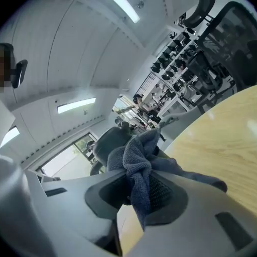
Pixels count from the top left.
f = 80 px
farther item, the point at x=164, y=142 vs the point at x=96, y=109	The point at x=96, y=109
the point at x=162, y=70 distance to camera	1.8 m
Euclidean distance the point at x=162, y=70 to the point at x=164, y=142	2.1 m
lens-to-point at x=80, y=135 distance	3.1 m
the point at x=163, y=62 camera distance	1.7 m
